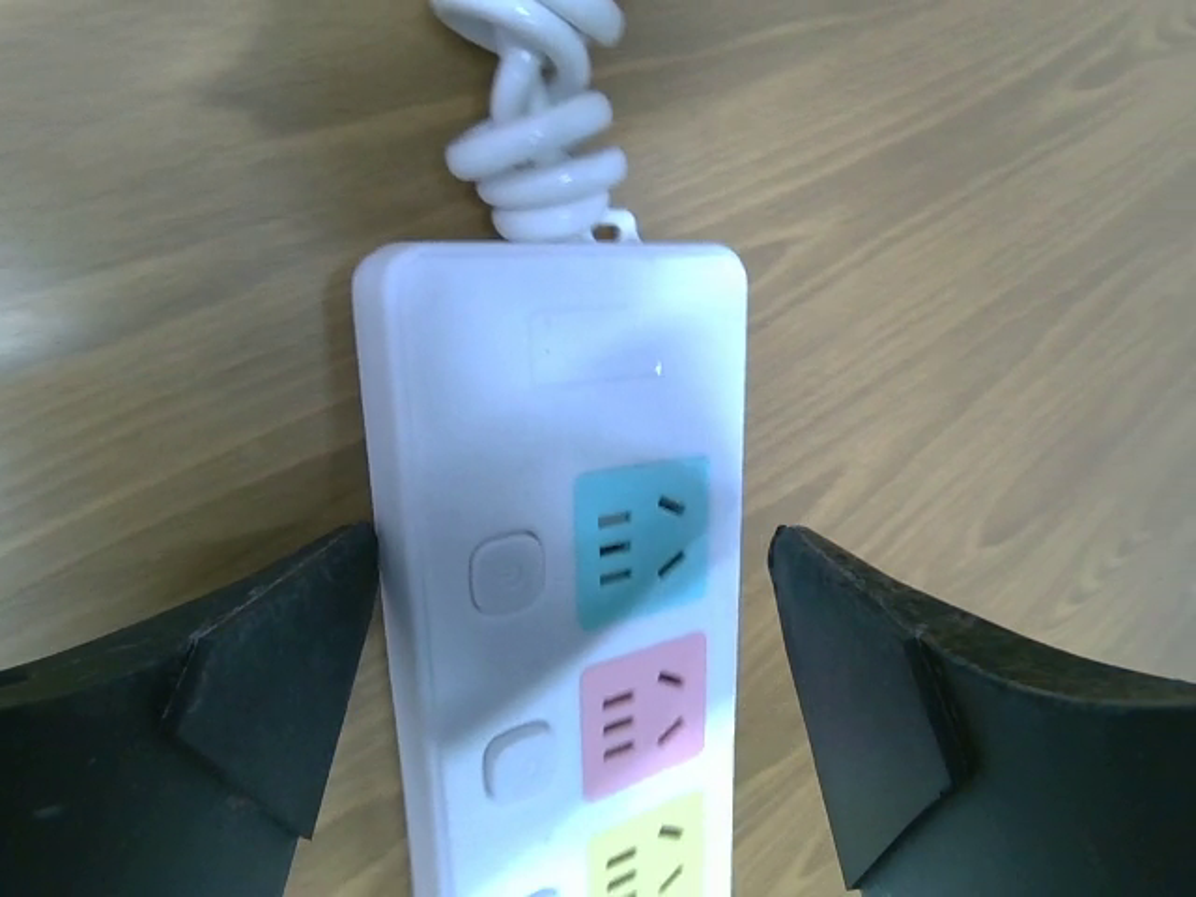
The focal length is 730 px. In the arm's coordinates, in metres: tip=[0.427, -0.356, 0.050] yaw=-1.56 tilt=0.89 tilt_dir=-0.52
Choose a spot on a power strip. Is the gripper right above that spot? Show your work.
Power strip: at (554, 372)
Spot straight below the gripper: (574, 538)
Offset right in the picture ≈ -0.011 m
Offset up in the picture ≈ 0.034 m
Picture right, in the arm's axes = (cos(yaw), sin(yaw)) = (cos(-1.56), sin(-1.56)) = (0.011, -1.000)
Picture up, in the arm's axes = (-sin(yaw), cos(yaw)) = (1.000, 0.011)
Move = offset right × picture right + offset up × picture up = -0.011 × (0.011, -1.000) + 0.034 × (1.000, 0.011) = (0.034, 0.011) m
New position = tip + move = (0.427, -0.356) + (0.034, 0.011) = (0.461, -0.345) m
Distance to move = √(0.034² + 0.011²) = 0.036 m
Lined up (within 0.02 m)? 0.036 ≥ 0.02, so no
